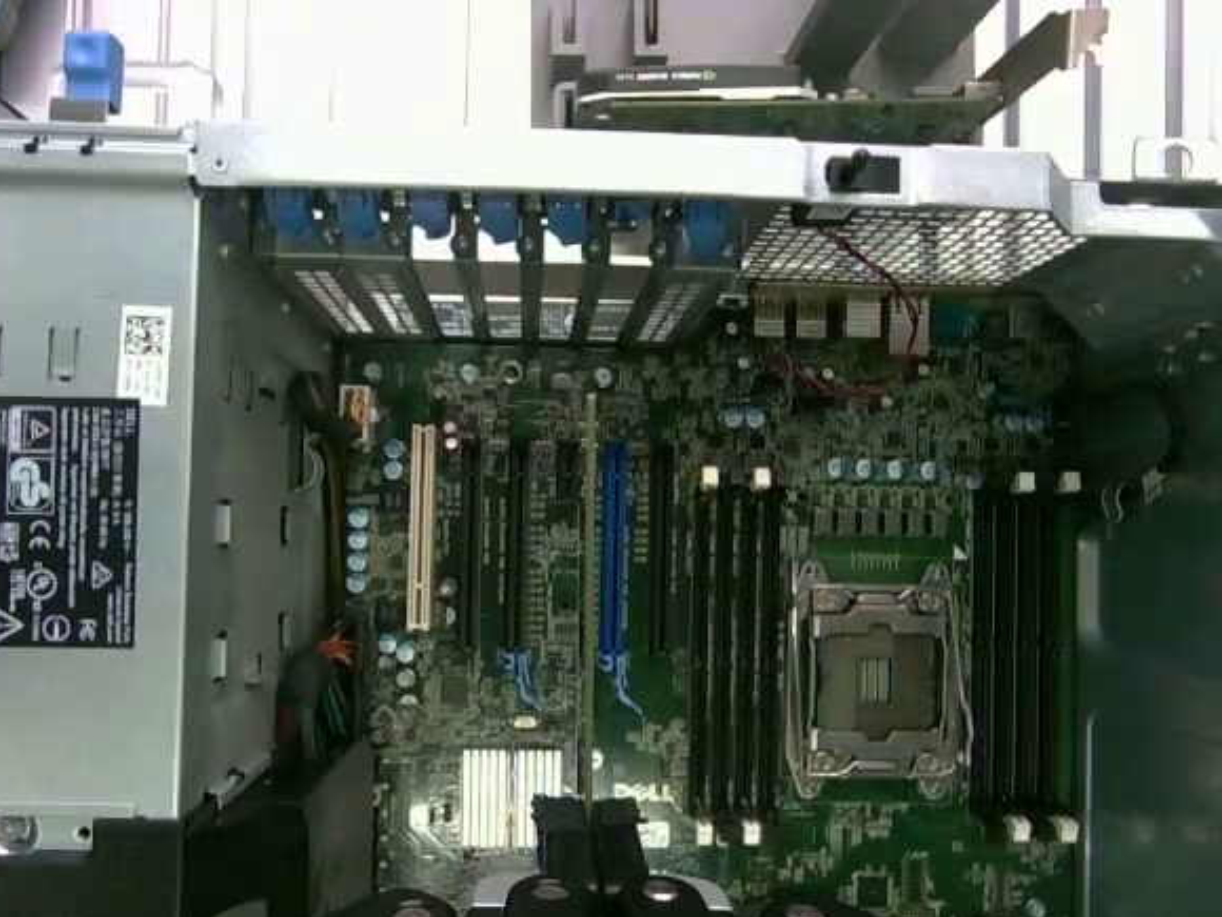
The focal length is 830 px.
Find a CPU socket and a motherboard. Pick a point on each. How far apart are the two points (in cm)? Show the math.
CPU socket: pixel (877, 705), depth ≈ 35.9 cm
Motherboard: pixel (732, 580), depth ≈ 36.0 cm
Difference in the image plane ≈ 8.3 cm
Depth difference = 36.0 − 35.9 = 0.1 cm
Straight-line distance = √(difference in the image plane² + depth difference²) = √(8.3² + 0.1²) = 8.3 cm
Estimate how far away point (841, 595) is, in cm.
36.1
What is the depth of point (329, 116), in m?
0.379
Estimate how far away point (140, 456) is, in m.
0.213
